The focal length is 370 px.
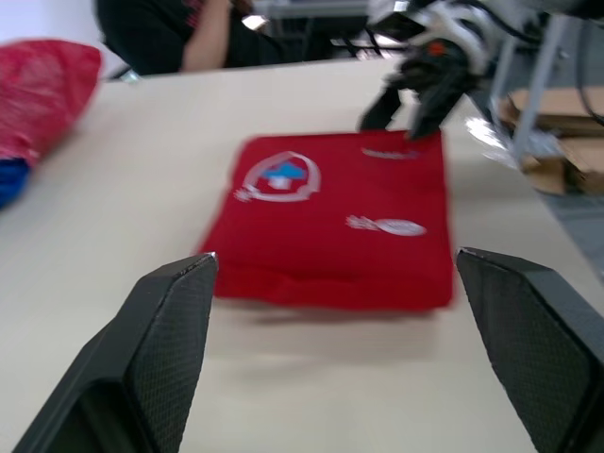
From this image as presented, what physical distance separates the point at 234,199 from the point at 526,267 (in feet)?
0.761

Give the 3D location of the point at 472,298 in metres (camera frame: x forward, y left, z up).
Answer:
(0.096, -0.044, -0.018)

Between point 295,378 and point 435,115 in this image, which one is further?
point 435,115

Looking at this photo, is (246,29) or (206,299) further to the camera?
(246,29)

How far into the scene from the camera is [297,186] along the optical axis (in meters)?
0.287

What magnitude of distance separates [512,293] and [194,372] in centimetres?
7.0

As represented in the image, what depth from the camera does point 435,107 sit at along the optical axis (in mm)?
297

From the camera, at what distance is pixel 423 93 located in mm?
338

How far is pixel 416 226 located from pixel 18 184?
441 millimetres

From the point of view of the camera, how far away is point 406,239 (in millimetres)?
245

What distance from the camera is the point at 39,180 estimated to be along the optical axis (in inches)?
17.26

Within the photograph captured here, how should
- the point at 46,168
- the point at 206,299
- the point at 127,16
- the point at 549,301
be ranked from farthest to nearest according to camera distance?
the point at 127,16, the point at 46,168, the point at 206,299, the point at 549,301

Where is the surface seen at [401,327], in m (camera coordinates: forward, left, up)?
(0.251, -0.066, -0.068)

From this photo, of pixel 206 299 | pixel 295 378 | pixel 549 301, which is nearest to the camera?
pixel 549 301

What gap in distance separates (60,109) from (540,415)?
1.962 ft

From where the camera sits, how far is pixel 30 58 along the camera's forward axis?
0.469 meters

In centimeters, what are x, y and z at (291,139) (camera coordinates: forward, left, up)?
(33.0, 1.2, 8.0)

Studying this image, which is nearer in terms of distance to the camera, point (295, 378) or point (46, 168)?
point (295, 378)

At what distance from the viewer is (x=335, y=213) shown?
0.262 meters

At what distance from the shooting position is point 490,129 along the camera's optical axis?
43.7 cm

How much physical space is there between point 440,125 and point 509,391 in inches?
10.44

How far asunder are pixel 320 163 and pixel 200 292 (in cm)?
22.9

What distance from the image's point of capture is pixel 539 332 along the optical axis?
0.067 meters
